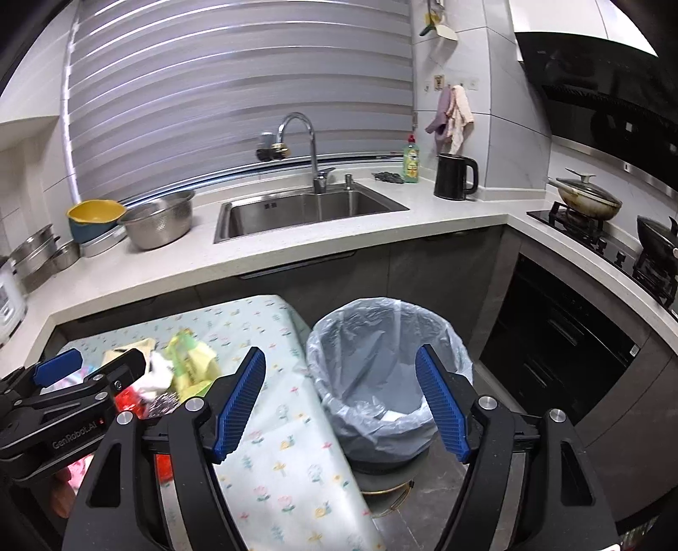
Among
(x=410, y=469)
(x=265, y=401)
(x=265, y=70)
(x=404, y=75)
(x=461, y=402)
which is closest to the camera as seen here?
(x=461, y=402)

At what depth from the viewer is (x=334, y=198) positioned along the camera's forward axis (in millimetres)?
1009

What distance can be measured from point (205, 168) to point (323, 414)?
1.031 meters

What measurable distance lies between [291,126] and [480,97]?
779mm

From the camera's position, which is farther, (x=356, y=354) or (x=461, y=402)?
(x=356, y=354)

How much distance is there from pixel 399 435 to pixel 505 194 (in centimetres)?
104.3

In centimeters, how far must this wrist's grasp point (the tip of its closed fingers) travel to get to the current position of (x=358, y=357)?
41.7

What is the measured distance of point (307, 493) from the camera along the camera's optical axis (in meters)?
0.219

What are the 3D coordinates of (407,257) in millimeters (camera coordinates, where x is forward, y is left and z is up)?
(727, -188, 80)

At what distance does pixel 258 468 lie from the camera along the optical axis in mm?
242

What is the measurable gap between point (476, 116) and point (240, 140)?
37.26 inches

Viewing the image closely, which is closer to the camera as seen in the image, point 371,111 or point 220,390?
point 220,390

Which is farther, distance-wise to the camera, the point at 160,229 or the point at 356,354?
the point at 160,229

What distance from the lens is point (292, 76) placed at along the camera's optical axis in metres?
0.823

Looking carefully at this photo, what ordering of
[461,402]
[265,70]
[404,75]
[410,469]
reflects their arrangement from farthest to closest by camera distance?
[404,75] → [265,70] → [410,469] → [461,402]

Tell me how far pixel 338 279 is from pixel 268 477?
0.511 m

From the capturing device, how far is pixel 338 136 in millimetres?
1046

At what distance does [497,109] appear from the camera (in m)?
0.693

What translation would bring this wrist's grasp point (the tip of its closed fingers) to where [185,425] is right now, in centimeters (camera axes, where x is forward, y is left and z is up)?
(-6.5, 5.0, -0.8)

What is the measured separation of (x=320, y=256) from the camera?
2.030ft

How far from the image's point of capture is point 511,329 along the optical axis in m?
0.906

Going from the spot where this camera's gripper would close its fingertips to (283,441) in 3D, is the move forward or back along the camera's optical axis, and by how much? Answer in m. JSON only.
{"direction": "forward", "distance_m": 0.146}

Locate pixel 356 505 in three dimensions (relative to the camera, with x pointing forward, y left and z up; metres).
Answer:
(0.207, -0.017, -0.235)

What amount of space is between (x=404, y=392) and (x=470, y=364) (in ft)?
0.755

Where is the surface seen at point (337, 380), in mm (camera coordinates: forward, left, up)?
(503, 7, -191)

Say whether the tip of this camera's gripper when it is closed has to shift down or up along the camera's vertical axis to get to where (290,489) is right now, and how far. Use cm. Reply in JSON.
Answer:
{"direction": "down", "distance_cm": 19.0}

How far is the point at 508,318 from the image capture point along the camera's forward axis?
91.2 cm
